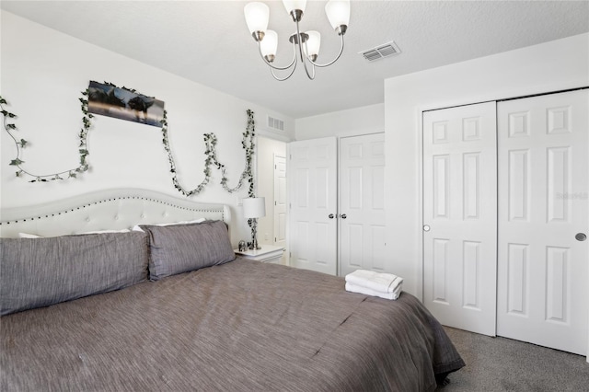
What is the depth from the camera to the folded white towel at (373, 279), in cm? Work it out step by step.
Opposite edges: (346, 275), (401, 283)
Real span parallel to the image plane ≈ 34.9 cm
Span in the image = √((401 − 346)² + (283 − 275)²) = 56 px
Focal length ≈ 270 px
Depth = focal length × real span / span in the image = 270 × 34.9 / 56 = 168.3 cm
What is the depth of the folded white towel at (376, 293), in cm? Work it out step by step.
Opposite edges: (345, 289), (401, 292)
Real span parallel to the image plane ≈ 34.8 cm
Span in the image = √((401 − 345)² + (292 − 289)²) = 56 px
Depth = focal length × real span / span in the image = 270 × 34.8 / 56 = 167.8 cm
